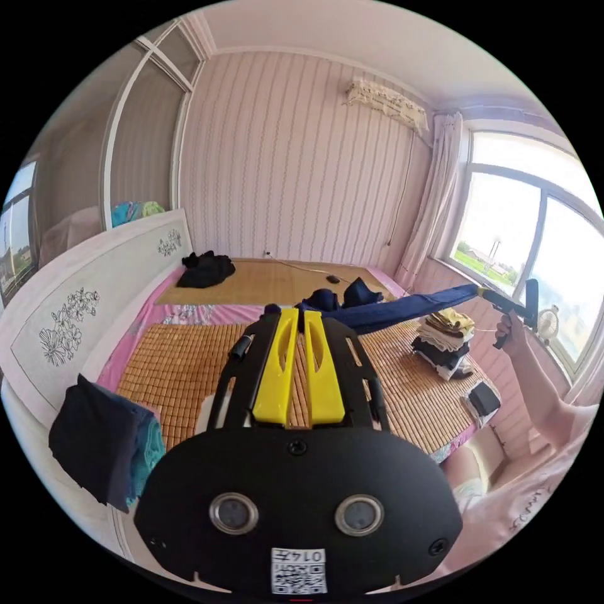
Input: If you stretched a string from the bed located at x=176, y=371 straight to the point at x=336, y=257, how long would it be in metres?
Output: 2.15m
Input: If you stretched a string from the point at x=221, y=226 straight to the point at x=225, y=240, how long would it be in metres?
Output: 0.17m
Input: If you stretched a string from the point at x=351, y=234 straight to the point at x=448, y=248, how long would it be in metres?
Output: 1.40m
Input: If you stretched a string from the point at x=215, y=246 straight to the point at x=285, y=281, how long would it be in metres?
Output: 1.00m
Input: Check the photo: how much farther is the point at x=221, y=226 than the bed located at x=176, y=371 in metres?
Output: 1.05m
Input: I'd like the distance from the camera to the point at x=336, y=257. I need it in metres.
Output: 2.30m
